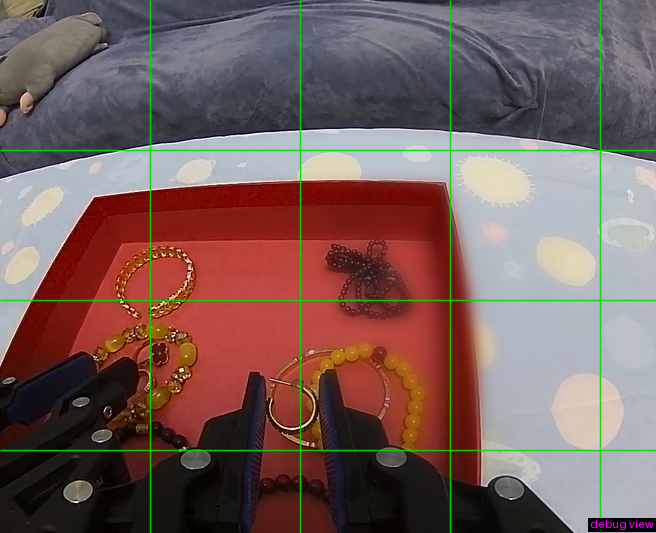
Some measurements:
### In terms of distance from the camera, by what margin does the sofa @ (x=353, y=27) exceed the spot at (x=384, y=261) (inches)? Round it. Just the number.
18

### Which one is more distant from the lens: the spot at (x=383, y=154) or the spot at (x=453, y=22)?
spot at (x=453, y=22)

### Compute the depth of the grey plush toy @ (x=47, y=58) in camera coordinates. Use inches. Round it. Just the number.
29

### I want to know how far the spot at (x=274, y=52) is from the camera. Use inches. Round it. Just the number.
27

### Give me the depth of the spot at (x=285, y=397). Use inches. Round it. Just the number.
7

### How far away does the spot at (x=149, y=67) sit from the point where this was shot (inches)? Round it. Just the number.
29

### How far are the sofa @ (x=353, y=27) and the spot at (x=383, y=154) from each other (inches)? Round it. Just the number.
22

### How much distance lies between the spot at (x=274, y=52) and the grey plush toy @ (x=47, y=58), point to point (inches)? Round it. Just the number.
27

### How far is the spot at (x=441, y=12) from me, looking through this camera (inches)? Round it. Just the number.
30

